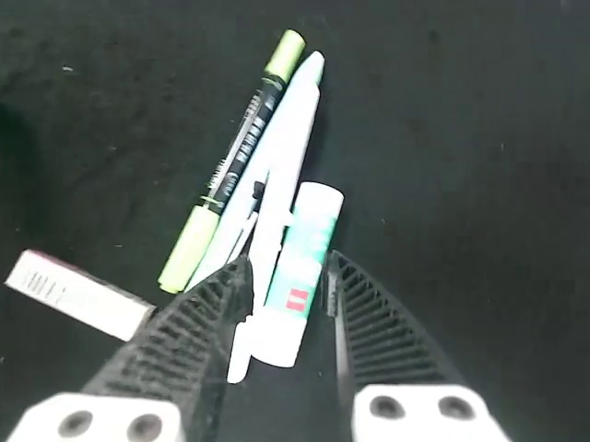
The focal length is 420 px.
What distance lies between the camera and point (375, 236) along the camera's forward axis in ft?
0.656

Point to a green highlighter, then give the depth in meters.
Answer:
(235, 161), 0.194 meters

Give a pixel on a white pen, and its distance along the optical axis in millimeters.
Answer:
(287,157), 195 millimeters

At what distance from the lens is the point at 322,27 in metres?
0.217

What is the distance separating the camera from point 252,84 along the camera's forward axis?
0.211m

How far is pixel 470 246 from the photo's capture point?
200mm

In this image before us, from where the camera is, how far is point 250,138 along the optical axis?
0.196m

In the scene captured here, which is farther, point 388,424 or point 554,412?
point 554,412

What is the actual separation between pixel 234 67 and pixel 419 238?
0.412 ft

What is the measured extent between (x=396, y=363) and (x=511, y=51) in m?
0.194

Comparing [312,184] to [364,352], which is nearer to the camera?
[364,352]

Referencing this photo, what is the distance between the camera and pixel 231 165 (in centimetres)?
19.3

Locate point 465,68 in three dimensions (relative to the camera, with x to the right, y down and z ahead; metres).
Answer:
(0.089, -0.075, 0.214)

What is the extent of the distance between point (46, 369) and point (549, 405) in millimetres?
228

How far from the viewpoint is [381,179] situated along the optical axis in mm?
205

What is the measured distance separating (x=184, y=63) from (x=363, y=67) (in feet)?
0.298

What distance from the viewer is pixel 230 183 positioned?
193 millimetres

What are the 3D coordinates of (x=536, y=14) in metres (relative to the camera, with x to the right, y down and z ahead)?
(0.129, -0.105, 0.219)

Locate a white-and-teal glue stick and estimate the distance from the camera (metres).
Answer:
(309, 216), 0.184 metres

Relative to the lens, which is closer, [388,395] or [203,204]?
[388,395]
